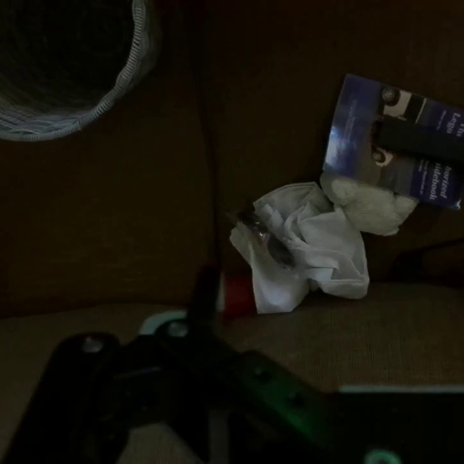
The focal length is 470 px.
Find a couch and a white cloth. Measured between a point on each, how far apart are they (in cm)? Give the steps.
Couch: at (22, 243), depth ~ 87.6 cm
White cloth: at (295, 210), depth ~ 76.6 cm
Difference in the image plane ~ 50.0 cm
Depth difference = 87.6 - 76.6 = 11.0 cm
Total distance = sqrt(difference in the image plane**2 + depth difference**2) = sqrt(50.0**2 + 11.0**2) = 51.2 cm
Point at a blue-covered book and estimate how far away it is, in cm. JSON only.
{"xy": [424, 179], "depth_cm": 73.4}
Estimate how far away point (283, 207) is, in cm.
78.4
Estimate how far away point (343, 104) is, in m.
0.718
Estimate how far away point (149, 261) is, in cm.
86.2
